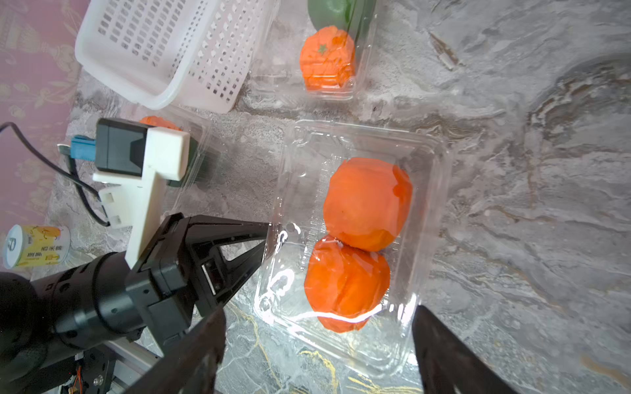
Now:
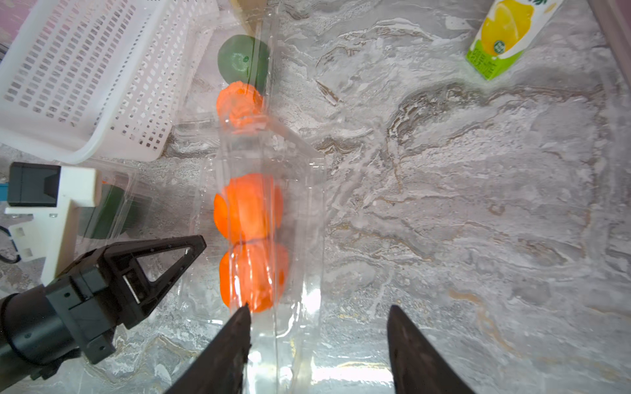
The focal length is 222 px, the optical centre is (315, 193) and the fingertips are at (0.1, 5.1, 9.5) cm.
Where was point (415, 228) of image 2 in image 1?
[545, 260]
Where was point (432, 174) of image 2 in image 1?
[594, 191]
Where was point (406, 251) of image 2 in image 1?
[523, 285]
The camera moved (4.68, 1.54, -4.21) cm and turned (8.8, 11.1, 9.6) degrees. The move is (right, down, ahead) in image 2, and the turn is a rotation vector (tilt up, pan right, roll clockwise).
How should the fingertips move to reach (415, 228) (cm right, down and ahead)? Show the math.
Match in image 1: (545, 260)
Lens distortion: small
With the camera's turn undone = (545, 260) rotated by (-8.8, -11.1, -9.6) degrees = (486, 253)
Disparity in x = 486 - 415 = 71 px
Pixels from centre = 486 - 315 = 171 px
Depth = (focal length · move right - pixels from centre · move ahead) / disparity = (222 · 4.68 - 171 · (-4.21)) / 71 = (1038.96 - (-719.91)) / 71 = 1758.87 / 71 = 24.8 cm
Right of the camera ≈ 11.2 cm
Down from the camera ≈ 3.7 cm
From the fingertips = (right, down, depth) - fingertips = (11.2, 3.7, 24.8) - (0.1, 5.1, 9.5) = (11.1, -1.4, 15.3) cm
Is that point where the fingertips would close? no
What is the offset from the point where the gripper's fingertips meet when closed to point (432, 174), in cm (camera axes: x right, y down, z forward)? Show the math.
Match in image 1: (594, 191)
Lens distortion: small
With the camera's turn undone = (594, 191) rotated by (-8.8, -11.1, -9.6) degrees = (502, 188)
Disparity in x = 502 - 432 = 70 px
Pixels from centre = 502 - 315 = 187 px
Depth = (focal length · move right - pixels from centre · move ahead) / disparity = (222 · 4.68 - 187 · (-4.21)) / 70 = (1038.96 - (-787.27)) / 70 = 1826.23 / 70 = 26.1 cm
Right of the camera ≈ 13.9 cm
Down from the camera ≈ -2.1 cm
From the fingertips = (right, down, depth) - fingertips = (13.9, -2.1, 26.1) - (0.1, 5.1, 9.5) = (13.8, -7.2, 16.6) cm
Is that point where the fingertips would close? no
